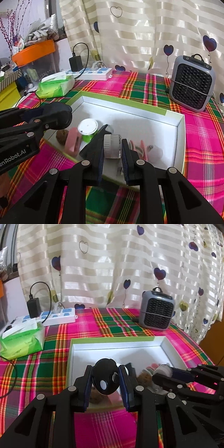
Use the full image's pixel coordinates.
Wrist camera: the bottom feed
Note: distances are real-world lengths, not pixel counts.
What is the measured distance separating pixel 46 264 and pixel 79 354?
33.8cm

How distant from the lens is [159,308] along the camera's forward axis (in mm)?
313

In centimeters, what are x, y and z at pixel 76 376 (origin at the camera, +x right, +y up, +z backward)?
(-6.7, -7.6, -18.2)

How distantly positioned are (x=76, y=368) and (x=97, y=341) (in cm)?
7.5

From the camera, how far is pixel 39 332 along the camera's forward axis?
0.717ft

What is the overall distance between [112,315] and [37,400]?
1.297ft

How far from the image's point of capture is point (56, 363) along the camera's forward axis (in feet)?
0.657

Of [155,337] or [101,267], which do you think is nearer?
[155,337]

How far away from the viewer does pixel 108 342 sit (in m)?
0.241

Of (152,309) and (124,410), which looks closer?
(124,410)

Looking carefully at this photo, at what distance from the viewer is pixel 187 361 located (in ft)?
0.821

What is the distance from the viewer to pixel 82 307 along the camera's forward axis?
1.443 ft

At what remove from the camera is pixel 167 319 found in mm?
325

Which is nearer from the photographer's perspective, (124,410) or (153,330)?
(124,410)

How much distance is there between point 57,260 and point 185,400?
49.7 centimetres

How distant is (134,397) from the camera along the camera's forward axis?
7.1 centimetres

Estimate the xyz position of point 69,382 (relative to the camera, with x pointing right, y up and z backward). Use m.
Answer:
(-0.071, -0.079, -0.158)
